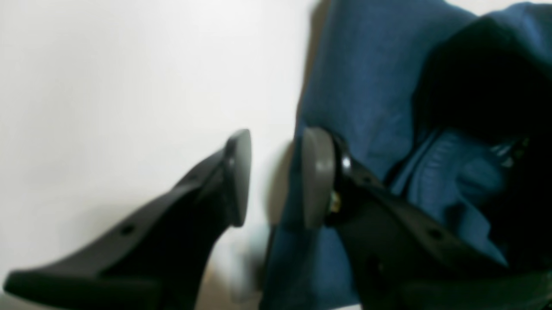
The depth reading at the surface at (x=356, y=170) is 8.9 centimetres.
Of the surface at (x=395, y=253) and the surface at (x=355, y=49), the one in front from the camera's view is the surface at (x=395, y=253).
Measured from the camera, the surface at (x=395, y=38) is 12.2 centimetres away.
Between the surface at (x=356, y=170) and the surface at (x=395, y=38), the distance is 8.1 centimetres.
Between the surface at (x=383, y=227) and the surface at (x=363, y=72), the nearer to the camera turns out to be the surface at (x=383, y=227).
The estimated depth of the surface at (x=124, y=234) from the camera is 5.8 centimetres.
